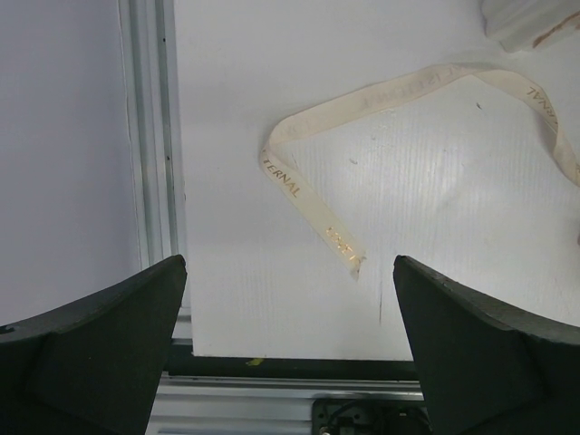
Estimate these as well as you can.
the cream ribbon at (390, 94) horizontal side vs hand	Right.
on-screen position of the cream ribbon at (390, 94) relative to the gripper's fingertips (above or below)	Above.
